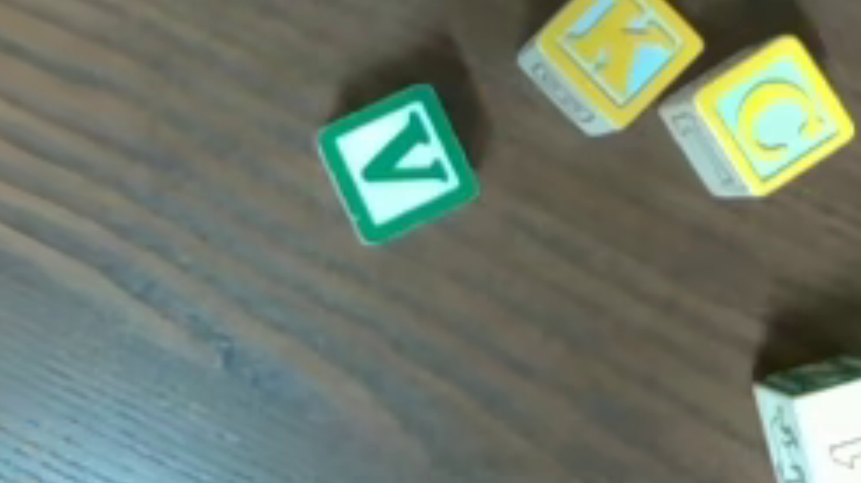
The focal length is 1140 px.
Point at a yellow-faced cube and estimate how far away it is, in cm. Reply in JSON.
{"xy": [610, 50], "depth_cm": 27.1}
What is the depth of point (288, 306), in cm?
29.8
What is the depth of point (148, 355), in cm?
29.7
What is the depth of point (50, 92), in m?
0.300
